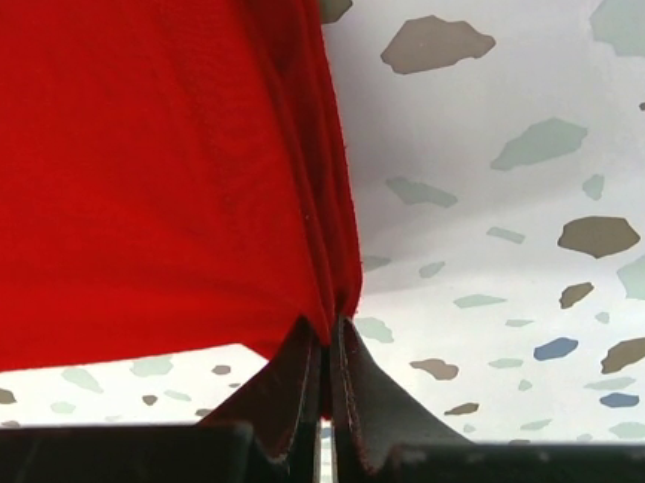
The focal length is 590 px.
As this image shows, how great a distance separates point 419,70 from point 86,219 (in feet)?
0.307

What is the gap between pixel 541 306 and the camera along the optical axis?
0.178 m

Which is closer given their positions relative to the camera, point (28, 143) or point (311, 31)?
point (311, 31)

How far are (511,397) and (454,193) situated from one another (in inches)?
4.56

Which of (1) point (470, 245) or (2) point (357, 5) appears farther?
(1) point (470, 245)

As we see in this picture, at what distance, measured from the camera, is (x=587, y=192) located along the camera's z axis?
14.1cm

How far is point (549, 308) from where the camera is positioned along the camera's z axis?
0.178m

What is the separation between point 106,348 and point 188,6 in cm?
13.0

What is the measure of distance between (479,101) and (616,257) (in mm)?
69

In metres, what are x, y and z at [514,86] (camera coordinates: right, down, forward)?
(0.039, -0.032, 0.119)

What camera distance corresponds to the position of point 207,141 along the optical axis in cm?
13.1

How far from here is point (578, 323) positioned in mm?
184

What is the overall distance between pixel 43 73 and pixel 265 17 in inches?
1.98

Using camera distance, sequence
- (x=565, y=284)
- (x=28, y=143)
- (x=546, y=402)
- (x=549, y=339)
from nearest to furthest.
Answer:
(x=28, y=143) < (x=565, y=284) < (x=549, y=339) < (x=546, y=402)

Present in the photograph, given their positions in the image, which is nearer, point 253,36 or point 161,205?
point 253,36

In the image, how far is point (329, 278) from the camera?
0.142m

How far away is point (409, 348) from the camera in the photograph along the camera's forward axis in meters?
0.199

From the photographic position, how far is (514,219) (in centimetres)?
14.9

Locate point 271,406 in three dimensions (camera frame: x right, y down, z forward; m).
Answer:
(-0.008, 0.025, 0.087)

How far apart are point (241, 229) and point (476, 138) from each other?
2.38 inches

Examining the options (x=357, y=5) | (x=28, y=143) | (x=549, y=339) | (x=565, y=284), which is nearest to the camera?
(x=357, y=5)

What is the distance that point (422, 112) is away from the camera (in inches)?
4.94

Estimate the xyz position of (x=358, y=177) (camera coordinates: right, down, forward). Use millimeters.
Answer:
(9, -15, 141)
